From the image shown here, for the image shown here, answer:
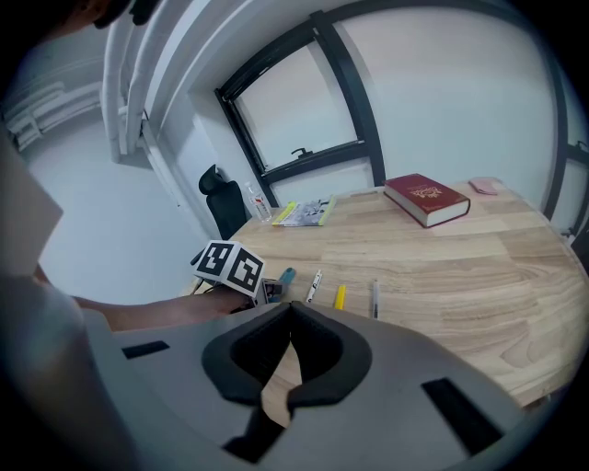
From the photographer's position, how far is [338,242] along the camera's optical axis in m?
0.395

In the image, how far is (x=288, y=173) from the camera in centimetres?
106.6

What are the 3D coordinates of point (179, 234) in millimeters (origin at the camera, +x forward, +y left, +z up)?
(1306, 1264, -27)

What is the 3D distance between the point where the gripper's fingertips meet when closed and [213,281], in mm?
117

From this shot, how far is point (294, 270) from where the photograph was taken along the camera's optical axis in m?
0.364

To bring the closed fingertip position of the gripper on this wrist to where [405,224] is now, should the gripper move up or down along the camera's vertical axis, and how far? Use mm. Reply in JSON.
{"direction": "up", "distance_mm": 75}

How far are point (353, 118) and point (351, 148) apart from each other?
0.616 feet

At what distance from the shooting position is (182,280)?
128.6cm

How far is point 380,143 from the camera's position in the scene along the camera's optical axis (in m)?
0.653

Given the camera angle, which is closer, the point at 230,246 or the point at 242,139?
the point at 230,246

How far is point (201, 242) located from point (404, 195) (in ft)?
5.929

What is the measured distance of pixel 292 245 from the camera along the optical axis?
1.567 feet

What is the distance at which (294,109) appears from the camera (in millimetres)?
777

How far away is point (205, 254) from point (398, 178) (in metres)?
0.669

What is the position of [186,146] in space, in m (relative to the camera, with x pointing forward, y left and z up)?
(0.940, 0.947, 0.759)

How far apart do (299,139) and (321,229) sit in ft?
2.604

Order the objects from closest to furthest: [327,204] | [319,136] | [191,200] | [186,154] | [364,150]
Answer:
[327,204], [364,150], [319,136], [186,154], [191,200]

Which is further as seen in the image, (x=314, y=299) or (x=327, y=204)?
(x=327, y=204)

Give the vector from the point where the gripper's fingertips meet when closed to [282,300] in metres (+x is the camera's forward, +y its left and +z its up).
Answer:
(0.200, 0.016, -0.109)

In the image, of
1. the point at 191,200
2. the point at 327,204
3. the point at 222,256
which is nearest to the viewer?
the point at 222,256

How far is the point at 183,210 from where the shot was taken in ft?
3.980

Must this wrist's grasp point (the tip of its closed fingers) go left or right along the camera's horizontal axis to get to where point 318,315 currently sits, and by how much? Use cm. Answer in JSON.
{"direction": "right", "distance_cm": 2.4}

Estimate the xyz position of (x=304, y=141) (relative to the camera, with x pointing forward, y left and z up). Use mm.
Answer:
(903, -83, 659)

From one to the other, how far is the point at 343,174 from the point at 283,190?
1.796ft

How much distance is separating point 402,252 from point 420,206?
0.144 metres

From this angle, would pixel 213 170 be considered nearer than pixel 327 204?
No

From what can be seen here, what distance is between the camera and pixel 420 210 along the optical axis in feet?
0.952
